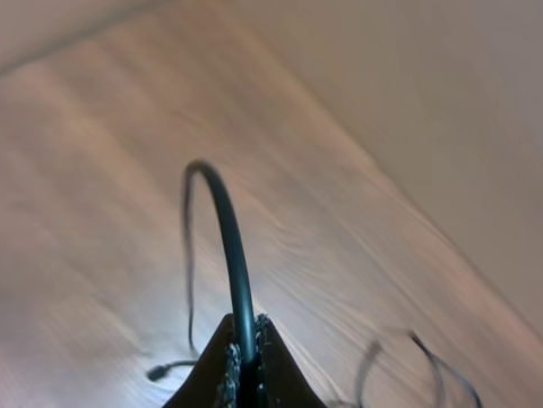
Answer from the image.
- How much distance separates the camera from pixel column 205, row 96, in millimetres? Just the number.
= 665
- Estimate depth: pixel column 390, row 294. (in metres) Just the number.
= 0.668
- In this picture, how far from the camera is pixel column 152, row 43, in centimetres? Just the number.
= 66.1
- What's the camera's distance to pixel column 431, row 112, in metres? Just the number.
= 0.620
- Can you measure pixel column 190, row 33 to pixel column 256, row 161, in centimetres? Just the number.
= 28.7
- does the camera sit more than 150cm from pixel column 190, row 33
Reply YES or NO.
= NO
